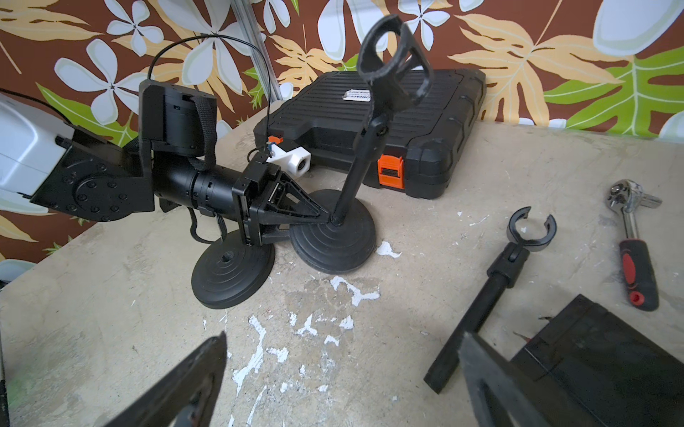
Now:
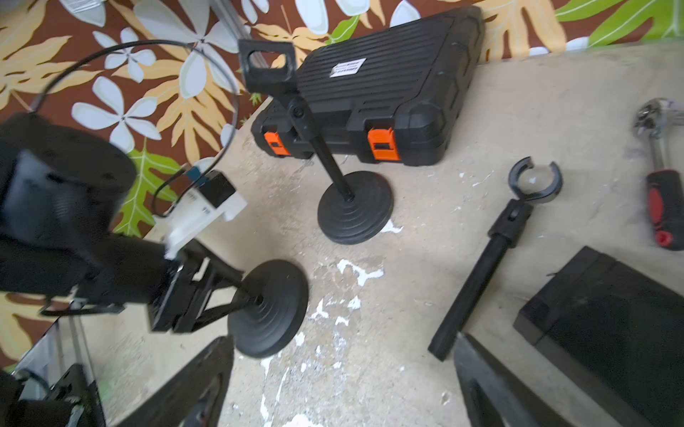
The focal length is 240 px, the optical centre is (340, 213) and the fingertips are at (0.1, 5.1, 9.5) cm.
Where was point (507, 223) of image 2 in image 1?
[507, 263]
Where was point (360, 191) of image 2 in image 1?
[362, 210]
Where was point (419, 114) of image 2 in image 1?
[431, 149]
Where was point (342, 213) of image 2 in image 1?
[342, 229]
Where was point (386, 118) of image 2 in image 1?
[399, 147]
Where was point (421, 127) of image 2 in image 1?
[431, 162]
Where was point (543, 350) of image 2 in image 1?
[544, 388]
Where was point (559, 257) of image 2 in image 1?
[548, 303]
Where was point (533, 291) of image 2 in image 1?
[528, 332]
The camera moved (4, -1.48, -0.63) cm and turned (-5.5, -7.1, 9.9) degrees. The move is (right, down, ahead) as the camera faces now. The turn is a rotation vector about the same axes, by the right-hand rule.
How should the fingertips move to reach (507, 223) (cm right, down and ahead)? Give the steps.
In image 1: (507, 263)
Lens distortion: small
With the camera's turn undone = (507, 263) rotated by (5.5, 7.1, -9.9) degrees = (558, 209)
Disparity in x = 558 - 507 = 51 px
Pixels from centre = 558 - 340 = 218 px
Depth = (focal length * move right - pixels from centre * move ahead) / disparity = (240 * 4 - 218 * (-0.63)) / 51 = (960 - (-137.34)) / 51 = 1097.34 / 51 = 21.5 cm
Right of the camera = (x - centre x) * depth / focal length = (507 - 340) * 21.5 / 240 = 15.0 cm
Down from the camera = (y - centre y) * depth / focal length = (223 - 213) * 21.5 / 240 = 0.9 cm
Offset = (right, down, depth) - fingertips = (15.0, 0.9, 21.5) - (0.1, 5.1, 9.5) = (14.9, -4.2, 12.0) cm
Between the fingers? no
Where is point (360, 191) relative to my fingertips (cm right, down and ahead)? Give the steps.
In image 1: (362, 210)
Lens distortion: small
With the camera's turn undone = (362, 210) rotated by (5.5, 7.1, -9.9) degrees = (390, 180)
Disparity in x = 390 - 360 = 30 px
Pixels from centre = 390 - 340 = 50 px
Depth = (focal length * move right - pixels from centre * move ahead) / disparity = (240 * 4 - 50 * (-0.63)) / 30 = (960 - (-31.5)) / 30 = 991.5 / 30 = 33.0 cm
Right of the camera: about 2.7 cm
Down from the camera: about -2.8 cm
Offset = (right, down, depth) - fingertips = (2.7, -2.8, 33.0) - (0.1, 5.1, 9.5) = (2.6, -7.9, 23.5) cm
Between the fingers? no
